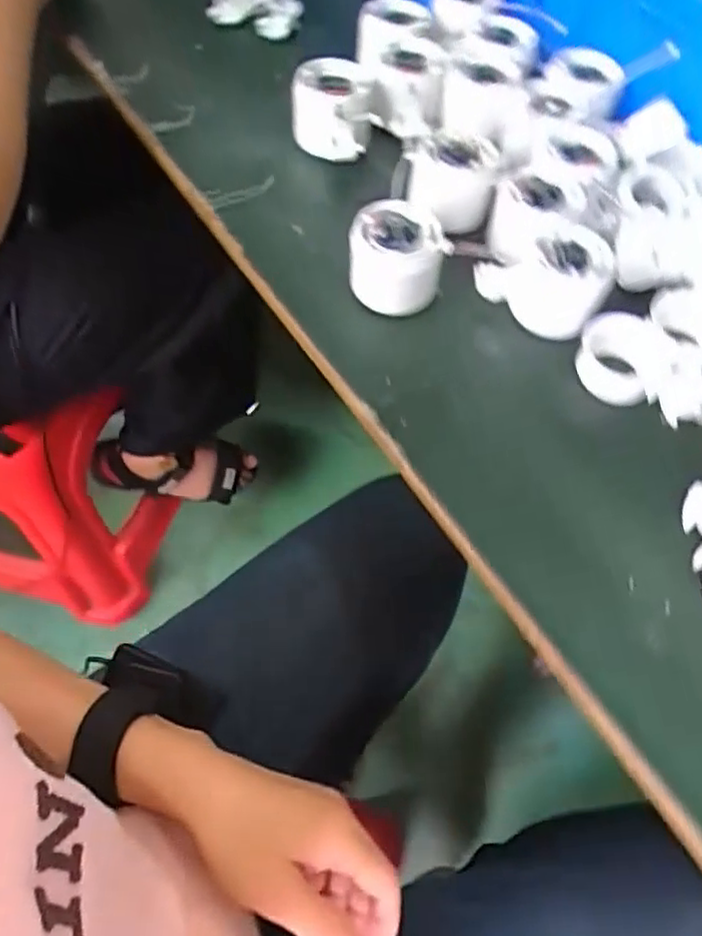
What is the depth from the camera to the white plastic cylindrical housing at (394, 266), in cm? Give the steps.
Edge pixels: (399, 200), (399, 318)
Physical size parallel to the image plane: about 7.9 cm
Apparent size = 318 - 200 = 118 px
Focal length: about 680 px
Distance from the camera = focal length * physical size / apparent size = 680 * 7.9 / 118 = 45.5 cm
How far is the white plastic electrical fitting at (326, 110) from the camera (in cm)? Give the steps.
Edge pixels: (331, 57), (331, 163)
Physical size parallel to the image plane: about 8.3 cm
Apparent size = 163 - 57 = 106 px
Distance from the camera = focal length * physical size / apparent size = 680 * 8.3 / 106 = 53.2 cm
